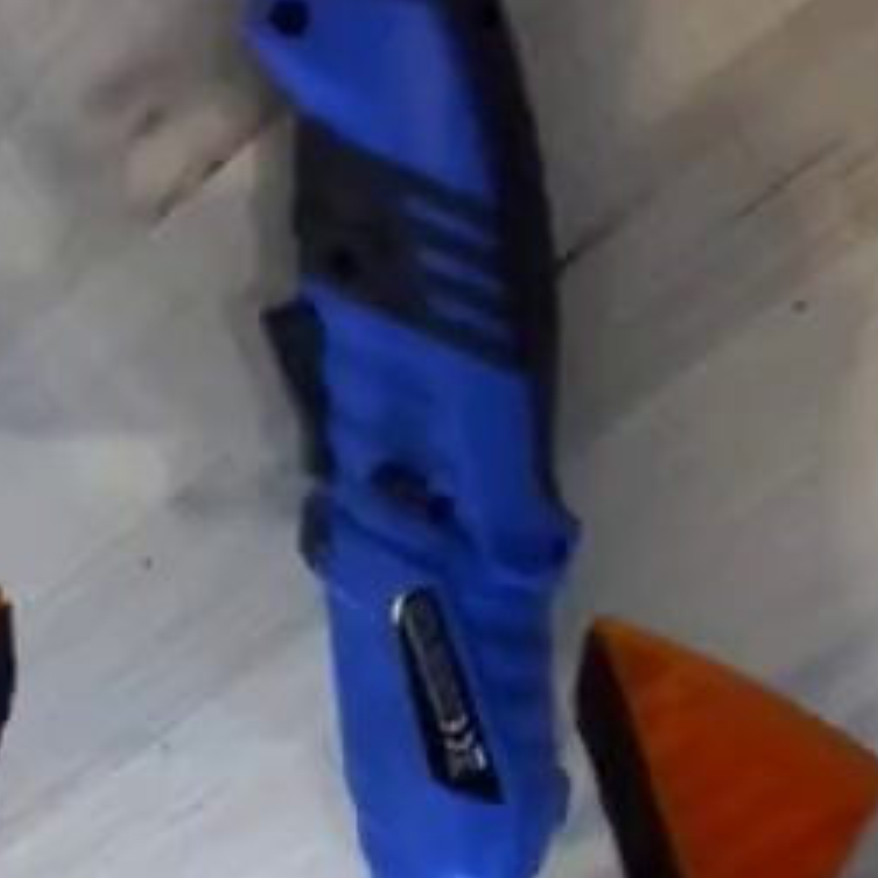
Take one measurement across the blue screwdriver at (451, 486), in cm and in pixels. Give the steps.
True size ≈ 4.7 cm
Edges: (309, 499), (550, 478)
Apparent size = sqrt((550 - 309)^2 + (499 - 478)^2) = 242 px
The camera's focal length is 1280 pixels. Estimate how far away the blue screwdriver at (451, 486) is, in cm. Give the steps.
Depth = focal length * true size / apparent size = 1280 * 4.7 / 242 = 24.9 cm
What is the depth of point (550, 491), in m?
0.250
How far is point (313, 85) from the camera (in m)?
0.219
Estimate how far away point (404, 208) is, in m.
0.223
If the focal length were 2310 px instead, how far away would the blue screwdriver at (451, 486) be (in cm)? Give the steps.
Depth = focal length * true size / apparent size = 2310 * 4.7 / 242 = 44.9 cm
